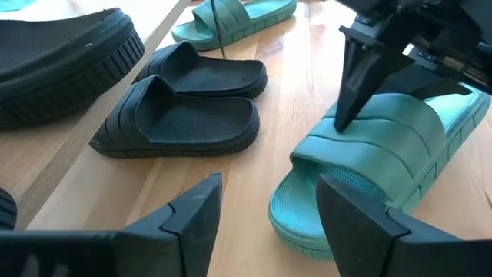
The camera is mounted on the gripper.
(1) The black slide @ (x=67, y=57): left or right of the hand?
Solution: Should be left.
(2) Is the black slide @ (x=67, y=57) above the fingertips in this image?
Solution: Yes.
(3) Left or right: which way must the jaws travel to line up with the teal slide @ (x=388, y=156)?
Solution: Right, that's it.
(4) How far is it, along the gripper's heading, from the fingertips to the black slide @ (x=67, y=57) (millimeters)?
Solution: About 19mm.
